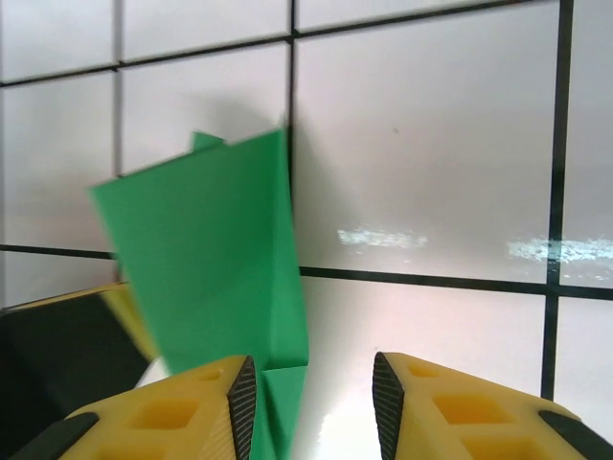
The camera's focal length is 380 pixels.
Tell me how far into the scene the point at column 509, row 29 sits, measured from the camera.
132 millimeters or so.
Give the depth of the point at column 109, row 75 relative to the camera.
199 millimeters.
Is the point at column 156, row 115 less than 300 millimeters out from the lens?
yes
